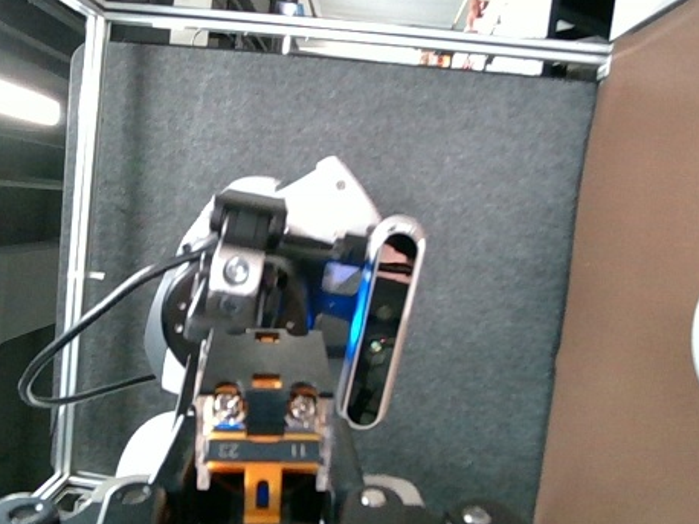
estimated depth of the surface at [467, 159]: 1.43 meters
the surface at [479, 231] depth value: 1.44 meters
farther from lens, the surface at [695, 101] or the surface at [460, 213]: the surface at [460, 213]
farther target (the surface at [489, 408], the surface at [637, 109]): the surface at [489, 408]
